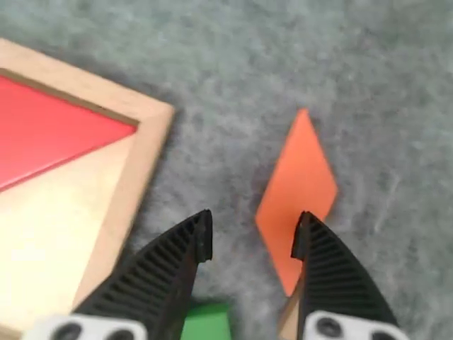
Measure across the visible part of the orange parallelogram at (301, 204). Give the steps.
Physical size ~ 2.8 cm
Edges: (265, 189), (326, 215)
Size in pixels = sqrt((326 - 265)**2 + (215 - 189)**2) = 66 px
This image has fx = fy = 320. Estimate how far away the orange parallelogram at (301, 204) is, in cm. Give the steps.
Distance from the camera = focal length * physical size / size in pixels = 320 * 2.8 / 66 = 13.6 cm
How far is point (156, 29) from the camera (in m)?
0.127
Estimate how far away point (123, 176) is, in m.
0.128
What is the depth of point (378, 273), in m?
0.140
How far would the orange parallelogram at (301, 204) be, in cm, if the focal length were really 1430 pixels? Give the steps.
Distance from the camera = focal length * physical size / size in pixels = 1430 * 2.8 / 66 = 60.7 cm
